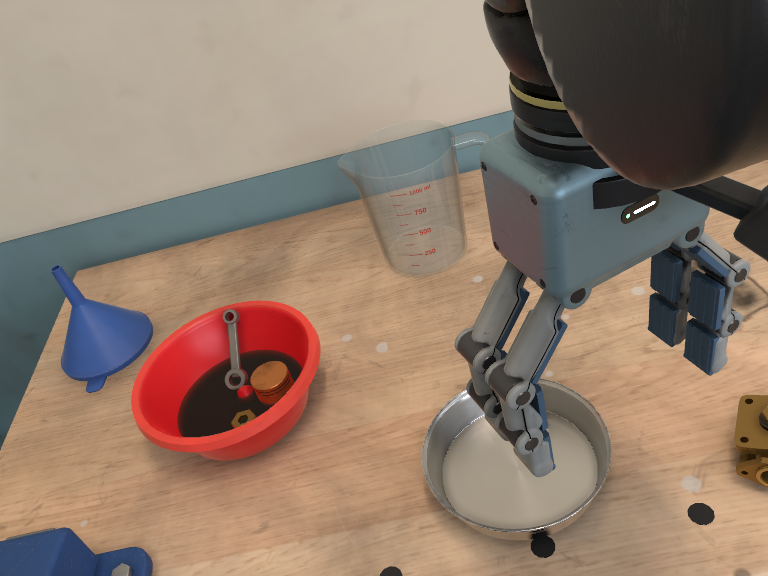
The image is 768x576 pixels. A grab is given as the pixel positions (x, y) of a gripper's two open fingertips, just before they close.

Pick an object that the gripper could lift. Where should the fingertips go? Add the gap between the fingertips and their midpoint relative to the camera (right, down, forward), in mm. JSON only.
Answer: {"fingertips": [[45, 305], [95, 279]], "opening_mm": 60, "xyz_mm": [-355, 5, 800]}

